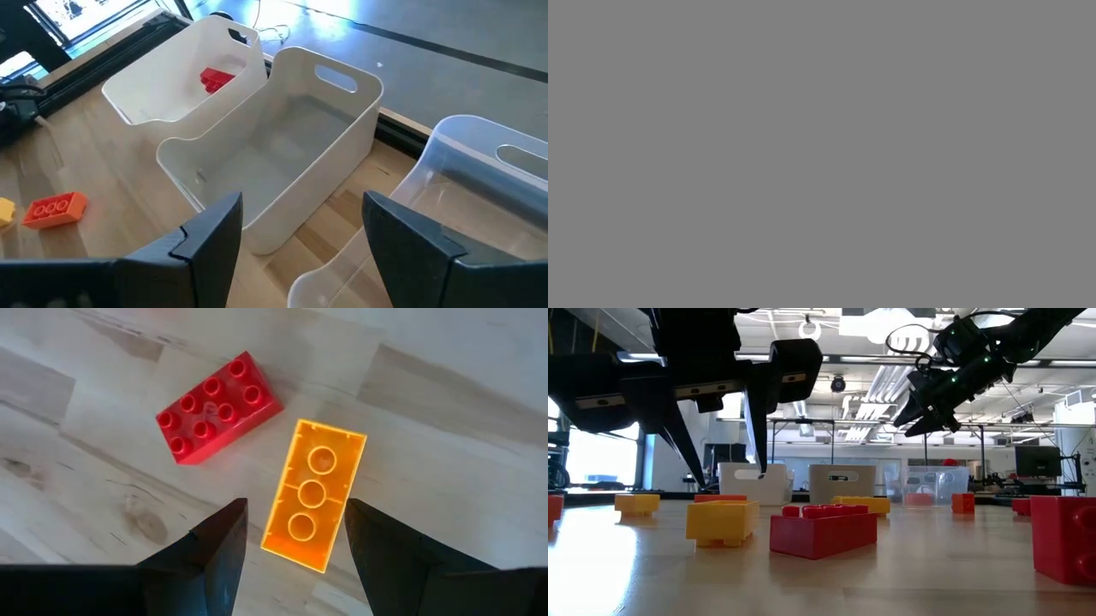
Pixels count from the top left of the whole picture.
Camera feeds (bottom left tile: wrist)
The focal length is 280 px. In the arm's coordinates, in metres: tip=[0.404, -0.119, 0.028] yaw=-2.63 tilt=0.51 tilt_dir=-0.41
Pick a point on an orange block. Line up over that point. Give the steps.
Orange block: at (312, 496)
Spot straight below the gripper: (311, 507)
Gap right in the image ≈ -0.001 m
Gap up in the image ≈ 0.005 m
Image right, in the arm's axes = (cos(yaw), sin(yaw)) = (cos(-2.63), sin(-2.63)) = (-0.872, -0.490)
Image up, in the arm's axes = (-sin(yaw), cos(yaw)) = (0.490, -0.872)
Move = gap right · image right + gap up · image up = -0.001 · (-0.872, -0.490) + 0.005 · (0.490, -0.872) = (0.003, -0.004) m
Goal = tip + move = (0.404, -0.119) + (0.003, -0.004) = (0.407, -0.123) m
Distance to move = √(0.003² + (-0.004)²) = 0.005 m
Lined up before the move (within 0.02 m)? 0.005 < 0.02, so yes
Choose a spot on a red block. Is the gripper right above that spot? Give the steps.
Red block: at (218, 409)
Spot straight below the gripper: (311, 507)
Gap right in the image ≈ -0.046 m
Gap up in the image ≈ 0.049 m
Image right, in the arm's axes = (cos(yaw), sin(yaw)) = (cos(-2.63), sin(-2.63)) = (-0.872, -0.490)
Image up, in the arm's axes = (-sin(yaw), cos(yaw)) = (0.490, -0.872)
Move = gap right · image right + gap up · image up = -0.046 · (-0.872, -0.490) + 0.049 · (0.490, -0.872) = (0.064, -0.020) m
Goal = tip + move = (0.404, -0.119) + (0.064, -0.020) = (0.468, -0.139) m
Distance to move = √(0.064² + (-0.020)²) = 0.067 m
Lined up (within 0.02 m)? 0.067 ≥ 0.02, so no
